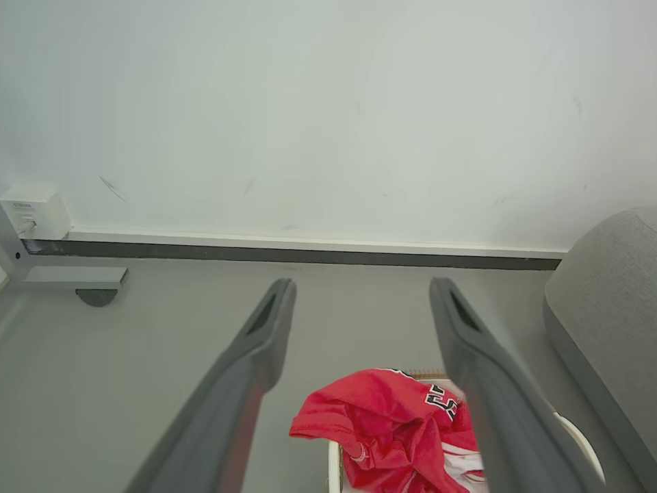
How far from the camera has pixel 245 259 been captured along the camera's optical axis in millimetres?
818

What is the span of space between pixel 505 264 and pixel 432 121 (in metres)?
0.458

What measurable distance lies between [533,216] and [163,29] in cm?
83.9

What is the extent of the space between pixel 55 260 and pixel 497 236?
3.353 ft

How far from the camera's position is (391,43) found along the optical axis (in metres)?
0.564

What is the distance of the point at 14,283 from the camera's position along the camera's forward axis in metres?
0.613

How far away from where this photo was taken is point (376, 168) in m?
0.696

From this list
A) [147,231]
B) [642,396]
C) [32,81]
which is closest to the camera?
[642,396]

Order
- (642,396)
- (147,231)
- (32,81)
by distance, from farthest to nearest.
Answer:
(147,231) > (32,81) > (642,396)

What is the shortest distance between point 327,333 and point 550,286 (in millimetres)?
456

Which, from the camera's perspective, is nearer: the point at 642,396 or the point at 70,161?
the point at 642,396

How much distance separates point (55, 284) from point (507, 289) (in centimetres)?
96.8

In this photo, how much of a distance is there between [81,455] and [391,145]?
0.714 m

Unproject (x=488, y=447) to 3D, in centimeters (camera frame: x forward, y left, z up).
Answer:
(6.3, -3.2, -4.1)

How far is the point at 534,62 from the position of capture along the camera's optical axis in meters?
0.582

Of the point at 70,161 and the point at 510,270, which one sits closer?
the point at 70,161

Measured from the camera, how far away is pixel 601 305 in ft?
1.648

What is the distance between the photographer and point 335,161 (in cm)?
68.4

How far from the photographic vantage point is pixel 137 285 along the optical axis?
731mm

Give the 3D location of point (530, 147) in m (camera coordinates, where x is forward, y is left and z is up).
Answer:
(0.677, -0.427, 0.210)

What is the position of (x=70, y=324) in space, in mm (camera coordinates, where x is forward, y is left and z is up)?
(639, 478, -146)

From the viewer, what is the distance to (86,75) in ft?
1.899

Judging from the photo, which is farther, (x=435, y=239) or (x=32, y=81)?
(x=435, y=239)
